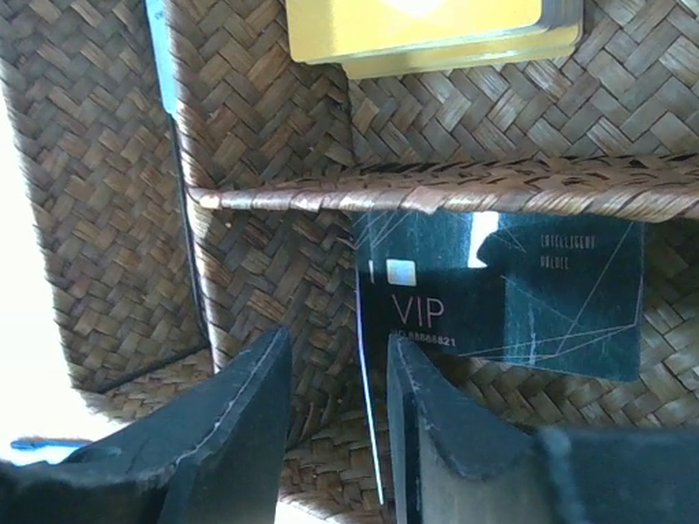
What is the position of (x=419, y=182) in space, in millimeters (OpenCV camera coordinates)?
(17, -19, 142)

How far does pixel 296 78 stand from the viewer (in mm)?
204

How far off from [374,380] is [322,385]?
22mm

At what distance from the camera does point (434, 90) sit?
203 millimetres

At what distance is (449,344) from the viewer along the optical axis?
0.613ft

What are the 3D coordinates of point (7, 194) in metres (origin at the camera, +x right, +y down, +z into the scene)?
(-0.248, -0.049, 0.427)

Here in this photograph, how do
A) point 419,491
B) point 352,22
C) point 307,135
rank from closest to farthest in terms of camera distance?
point 419,491 < point 352,22 < point 307,135

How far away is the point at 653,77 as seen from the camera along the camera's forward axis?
0.161m

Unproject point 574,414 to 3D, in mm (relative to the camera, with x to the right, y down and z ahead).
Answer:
(77, 52, 197)

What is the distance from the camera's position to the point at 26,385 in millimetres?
492

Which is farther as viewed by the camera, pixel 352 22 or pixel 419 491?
pixel 352 22

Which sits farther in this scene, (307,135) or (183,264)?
(183,264)

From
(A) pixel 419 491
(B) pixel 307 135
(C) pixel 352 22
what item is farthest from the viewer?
(B) pixel 307 135

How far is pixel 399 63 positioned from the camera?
0.657ft

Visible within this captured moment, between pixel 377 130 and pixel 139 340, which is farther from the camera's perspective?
pixel 139 340

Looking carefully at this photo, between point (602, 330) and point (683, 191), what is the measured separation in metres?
0.066

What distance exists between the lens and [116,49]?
0.869ft

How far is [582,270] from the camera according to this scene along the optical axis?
0.511 ft

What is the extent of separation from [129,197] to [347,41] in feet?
0.472

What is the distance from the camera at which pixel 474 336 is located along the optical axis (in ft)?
0.593

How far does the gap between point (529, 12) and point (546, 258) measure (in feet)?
0.210

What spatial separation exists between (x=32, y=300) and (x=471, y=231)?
15.29 inches

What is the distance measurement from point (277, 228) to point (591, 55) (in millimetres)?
112
